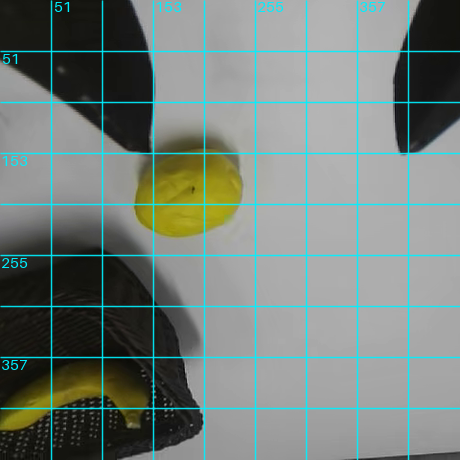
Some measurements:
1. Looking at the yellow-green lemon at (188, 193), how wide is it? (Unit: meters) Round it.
0.08
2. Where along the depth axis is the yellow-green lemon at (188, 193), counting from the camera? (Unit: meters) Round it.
0.33
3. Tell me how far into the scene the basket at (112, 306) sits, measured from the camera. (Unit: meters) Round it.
0.35
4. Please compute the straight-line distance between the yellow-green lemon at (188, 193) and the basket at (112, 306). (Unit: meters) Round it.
0.10
